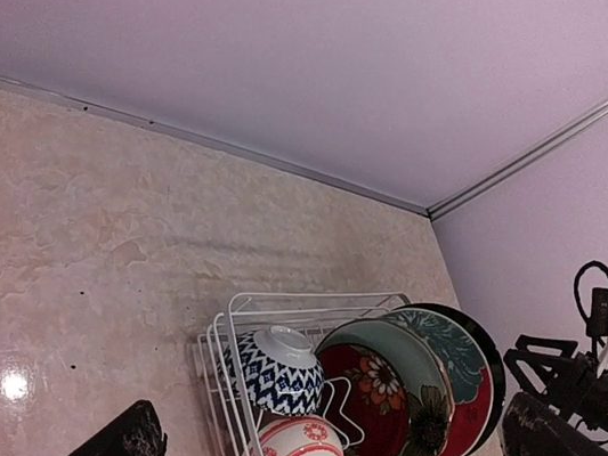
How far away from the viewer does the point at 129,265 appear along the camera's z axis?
16.72 inches

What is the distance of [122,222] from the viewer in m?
0.442

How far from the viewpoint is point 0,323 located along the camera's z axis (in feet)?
0.975

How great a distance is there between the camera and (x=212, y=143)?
61.5 centimetres

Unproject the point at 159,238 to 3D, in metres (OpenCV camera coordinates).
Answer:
(-0.176, 0.013, 0.468)

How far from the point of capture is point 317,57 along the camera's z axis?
1.727ft

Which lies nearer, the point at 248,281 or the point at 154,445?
the point at 154,445

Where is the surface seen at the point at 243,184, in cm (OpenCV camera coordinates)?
(-9.3, -6.7, 61.3)

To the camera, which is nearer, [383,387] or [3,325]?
[3,325]

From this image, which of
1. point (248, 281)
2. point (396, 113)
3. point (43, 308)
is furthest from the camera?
point (396, 113)

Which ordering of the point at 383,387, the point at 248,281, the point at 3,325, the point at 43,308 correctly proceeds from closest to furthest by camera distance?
the point at 3,325 → the point at 43,308 → the point at 383,387 → the point at 248,281

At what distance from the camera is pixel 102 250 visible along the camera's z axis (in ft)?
1.340

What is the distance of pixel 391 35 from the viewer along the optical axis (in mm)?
512

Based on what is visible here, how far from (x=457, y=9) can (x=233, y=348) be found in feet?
1.686

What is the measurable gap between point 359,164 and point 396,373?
19.48 inches

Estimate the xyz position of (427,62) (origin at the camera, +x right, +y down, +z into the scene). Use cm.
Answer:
(18.9, -25.8, 56.9)

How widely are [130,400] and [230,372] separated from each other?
0.111 m

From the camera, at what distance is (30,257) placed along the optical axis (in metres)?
0.346

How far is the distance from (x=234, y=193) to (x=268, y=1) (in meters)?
0.278

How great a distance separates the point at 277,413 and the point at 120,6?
465 millimetres

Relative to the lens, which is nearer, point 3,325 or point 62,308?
point 3,325

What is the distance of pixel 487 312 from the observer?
932 mm

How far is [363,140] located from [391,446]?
52.9 cm
